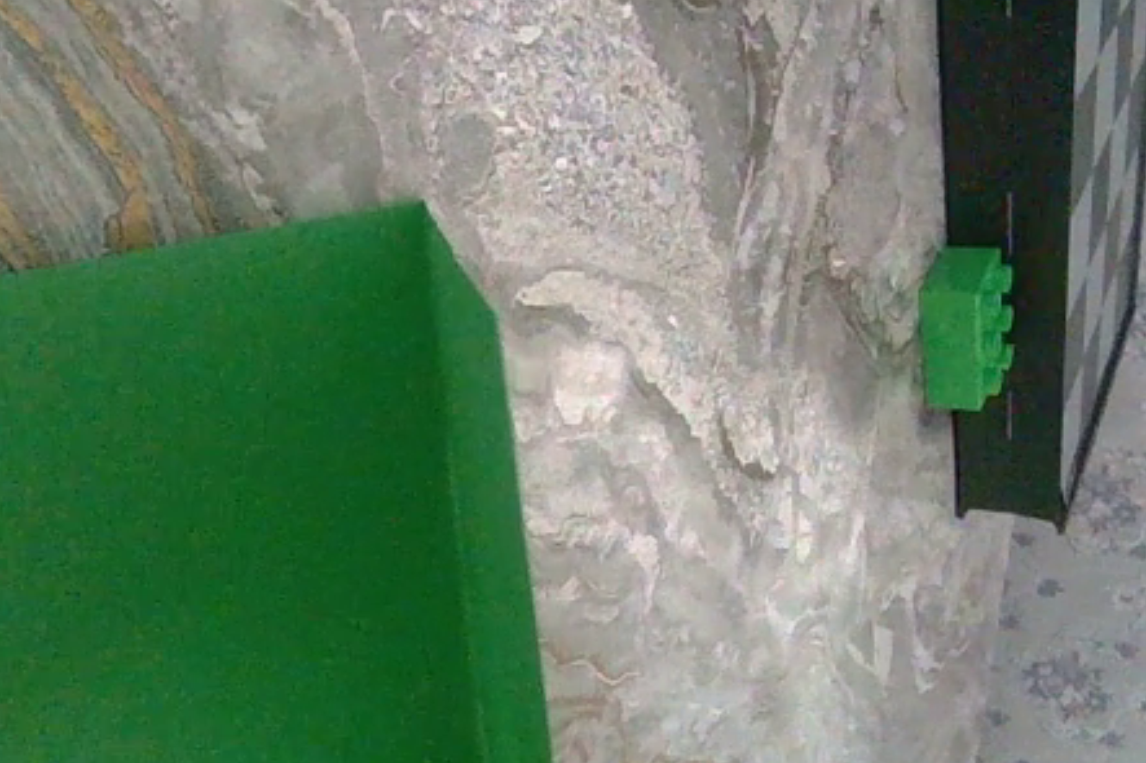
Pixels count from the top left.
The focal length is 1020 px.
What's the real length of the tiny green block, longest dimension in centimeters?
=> 5.6
